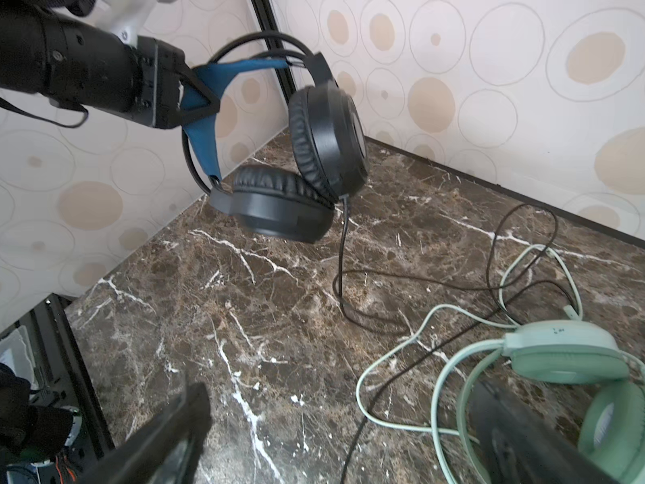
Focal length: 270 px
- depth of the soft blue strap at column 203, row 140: 12.2 inches.
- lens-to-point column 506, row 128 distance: 17.7 inches.
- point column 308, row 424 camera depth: 14.6 inches.
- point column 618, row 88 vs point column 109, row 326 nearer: Point column 618, row 88.
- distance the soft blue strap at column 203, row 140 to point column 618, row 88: 20.4 inches.
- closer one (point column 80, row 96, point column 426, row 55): Point column 80, row 96.
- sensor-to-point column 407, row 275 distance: 17.6 inches.
